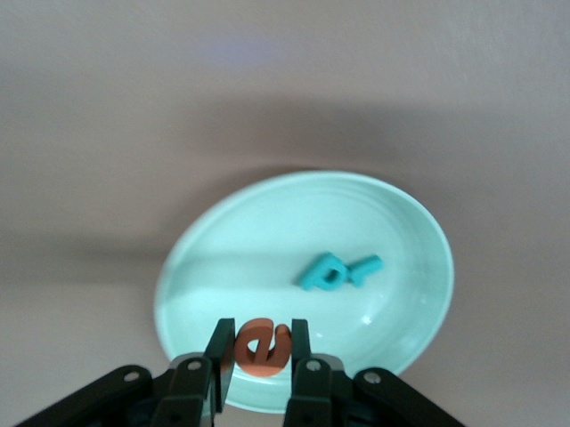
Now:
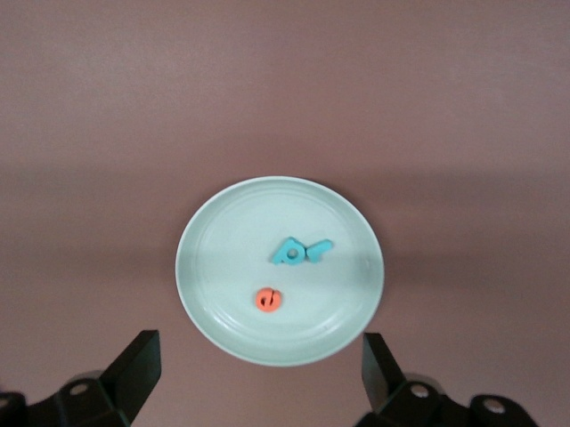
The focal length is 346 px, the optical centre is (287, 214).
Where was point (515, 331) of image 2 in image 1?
[552, 346]
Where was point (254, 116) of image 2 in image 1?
[295, 69]
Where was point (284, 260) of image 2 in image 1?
[317, 283]
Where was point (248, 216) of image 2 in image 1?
[271, 224]
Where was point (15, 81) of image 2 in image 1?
out of view
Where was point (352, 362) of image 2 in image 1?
hidden
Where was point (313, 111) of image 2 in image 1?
[385, 71]
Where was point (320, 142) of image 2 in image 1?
[387, 120]
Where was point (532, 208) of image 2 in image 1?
out of view
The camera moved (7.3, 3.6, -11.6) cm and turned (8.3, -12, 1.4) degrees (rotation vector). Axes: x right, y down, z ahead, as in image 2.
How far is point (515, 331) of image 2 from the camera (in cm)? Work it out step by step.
Match in image 1: (552, 346)
Lens distortion: small
Corrected for the turn = (552, 346) rotated by (-8.3, 12, -1.4) degrees = (728, 438)
Shift in x = 728 − 515 = 213 px
Pixels from centre = 728 − 287 = 441 px
Depth = (focal length × move right − pixels from centre × move ahead) ÷ shift = (346 × 7.3 − 441 × (-11.6)) ÷ 213 = (2525.8 − (-5115.6)) ÷ 213 = 7641.4 ÷ 213 = 35.9 cm
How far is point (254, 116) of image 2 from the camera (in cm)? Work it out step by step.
Match in image 1: (295, 69)
Lens distortion: small
Corrected for the turn = (295, 69) rotated by (-8.3, 12, -1.4) degrees = (364, 121)
Shift in x = 364 − 254 = 110 px
Pixels from centre = 364 − 287 = 77 px
Depth = (focal length × move right − pixels from centre × move ahead) ÷ shift = (346 × 7.3 − 77 × (-11.6)) ÷ 110 = (2525.8 − (-893.2)) ÷ 110 = 3419 ÷ 110 = 31.1 cm
